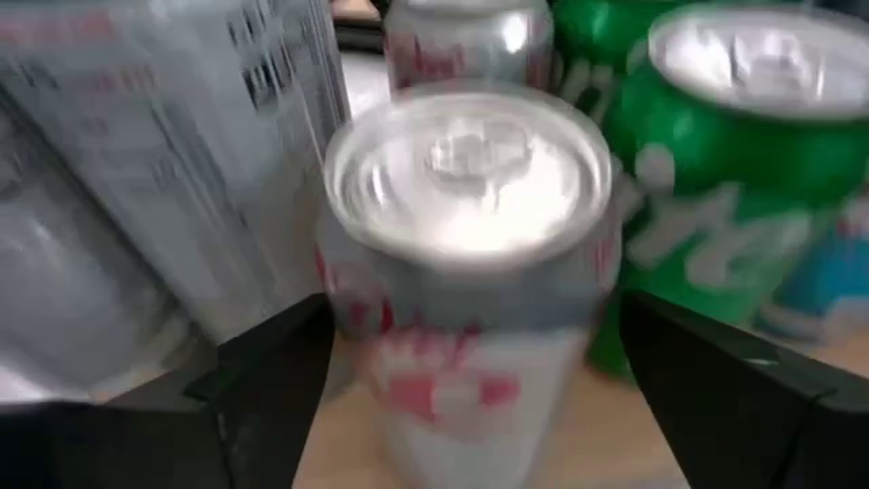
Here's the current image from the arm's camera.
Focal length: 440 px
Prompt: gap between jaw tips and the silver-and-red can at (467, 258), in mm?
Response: 40 millimetres

